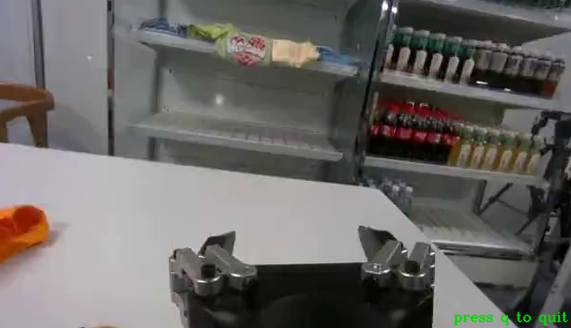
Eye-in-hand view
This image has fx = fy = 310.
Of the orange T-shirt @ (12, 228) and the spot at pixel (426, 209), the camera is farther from the spot at pixel (426, 209).
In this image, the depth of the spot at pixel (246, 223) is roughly 48.1 cm.
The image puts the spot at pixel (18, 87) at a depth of 160.0 cm.
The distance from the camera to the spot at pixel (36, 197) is 46.1 cm.
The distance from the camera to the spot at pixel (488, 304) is 36.8 cm.
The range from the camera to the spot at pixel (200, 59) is 156.8 cm.
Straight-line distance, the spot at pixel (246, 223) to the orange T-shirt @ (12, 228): 27.6 cm.
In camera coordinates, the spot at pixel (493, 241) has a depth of 152.7 cm.
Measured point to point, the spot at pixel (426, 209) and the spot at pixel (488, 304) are 155.1 cm apart.
